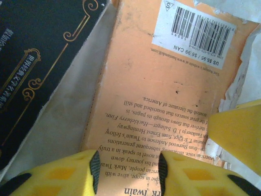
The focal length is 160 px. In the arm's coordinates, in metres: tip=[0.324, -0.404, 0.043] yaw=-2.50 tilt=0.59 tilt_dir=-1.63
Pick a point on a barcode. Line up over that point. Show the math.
Barcode: at (195, 30)
Going straight down, the gripper lands at: (124, 154)
Gap right in the picture: about 0.046 m
Gap up in the picture: about 0.080 m
Picture right, in the arm's axes = (cos(yaw), sin(yaw)) = (cos(-2.50), sin(-2.50)) = (-0.801, -0.598)
Picture up, in the arm's axes = (-sin(yaw), cos(yaw)) = (0.598, -0.801)
Move = gap right * picture right + gap up * picture up = 0.046 * (-0.801, -0.598) + 0.080 * (0.598, -0.801) = (0.011, -0.092) m
New position = tip + move = (0.324, -0.404) + (0.011, -0.092) = (0.335, -0.496) m
Distance to move = sqrt(0.011^2 + (-0.092)^2) = 0.093 m
Lined up before moving (within 0.02 m)? 0.093 >= 0.02, so no
